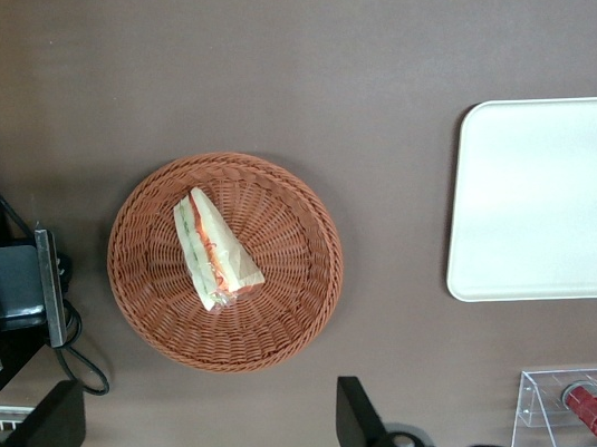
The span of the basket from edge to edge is 11.5 in.
